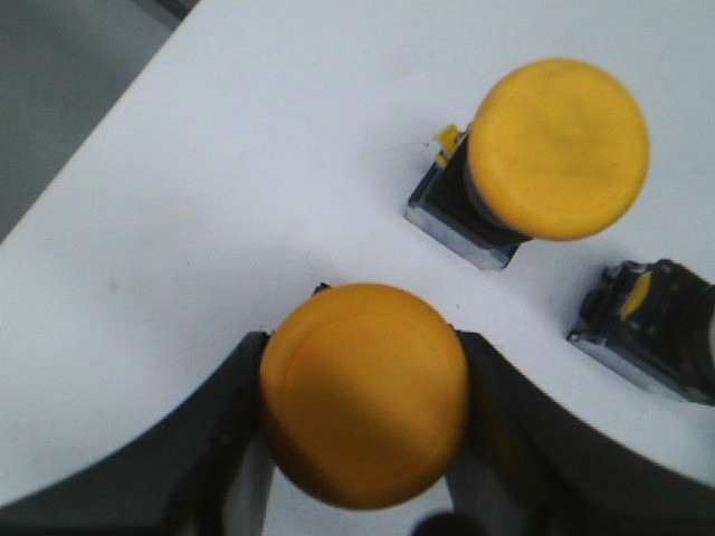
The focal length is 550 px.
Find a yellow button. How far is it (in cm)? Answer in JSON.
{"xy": [363, 408], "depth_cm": 9.9}
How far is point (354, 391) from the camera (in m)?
0.100
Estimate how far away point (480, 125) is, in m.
0.114
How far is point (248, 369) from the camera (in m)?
0.102
